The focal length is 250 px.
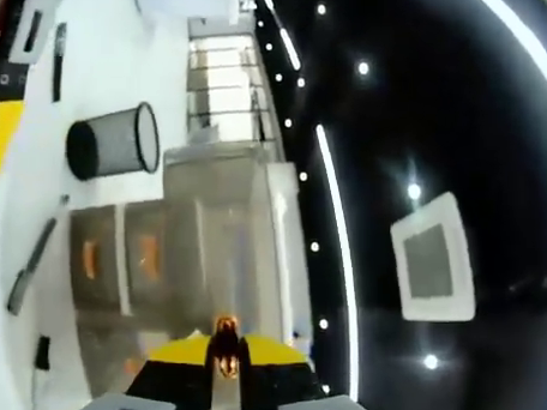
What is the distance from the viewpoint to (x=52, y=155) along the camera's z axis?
0.611 ft

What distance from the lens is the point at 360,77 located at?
2830 mm

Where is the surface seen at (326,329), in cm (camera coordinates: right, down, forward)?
(110.3, 234.8, 442.9)

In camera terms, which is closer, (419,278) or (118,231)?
(118,231)

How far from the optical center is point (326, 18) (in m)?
3.137

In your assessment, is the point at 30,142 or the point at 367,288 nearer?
the point at 30,142

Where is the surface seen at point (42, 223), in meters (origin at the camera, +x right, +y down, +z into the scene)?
(-0.215, 0.015, 0.166)

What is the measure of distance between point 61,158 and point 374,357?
3.792 meters

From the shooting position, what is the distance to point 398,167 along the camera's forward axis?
248.7cm

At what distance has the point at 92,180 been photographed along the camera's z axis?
279 millimetres

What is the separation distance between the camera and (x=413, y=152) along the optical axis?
2245 millimetres

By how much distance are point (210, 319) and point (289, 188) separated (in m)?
5.282

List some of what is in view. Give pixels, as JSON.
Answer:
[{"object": "mesh cup", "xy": [113, 140]}]

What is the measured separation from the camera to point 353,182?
3397mm

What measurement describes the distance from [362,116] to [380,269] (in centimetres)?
189.4

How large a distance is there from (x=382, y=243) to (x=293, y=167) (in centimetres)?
291.9

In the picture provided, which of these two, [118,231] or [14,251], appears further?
[118,231]

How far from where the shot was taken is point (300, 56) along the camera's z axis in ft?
13.915
